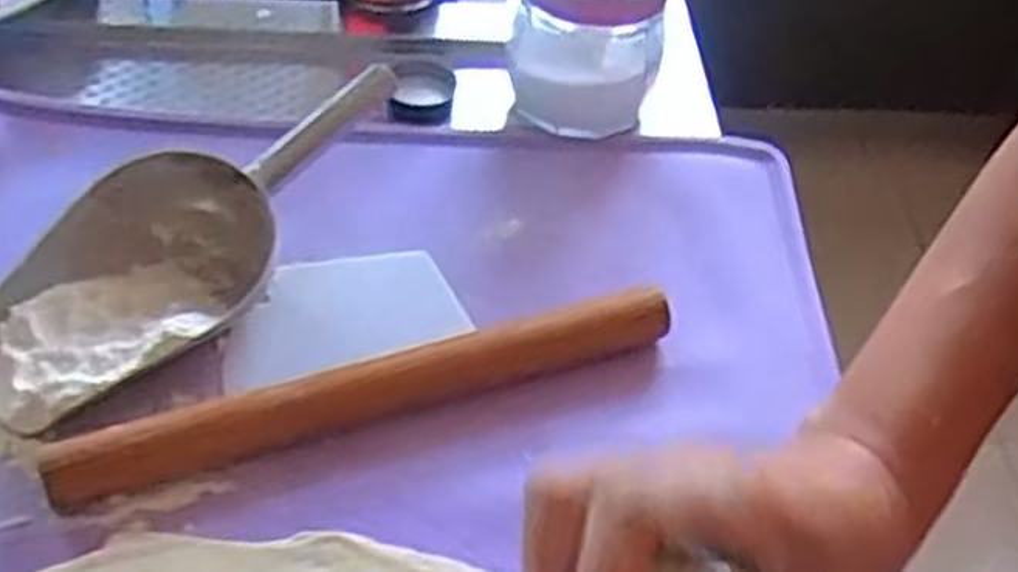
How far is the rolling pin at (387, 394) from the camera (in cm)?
54.3
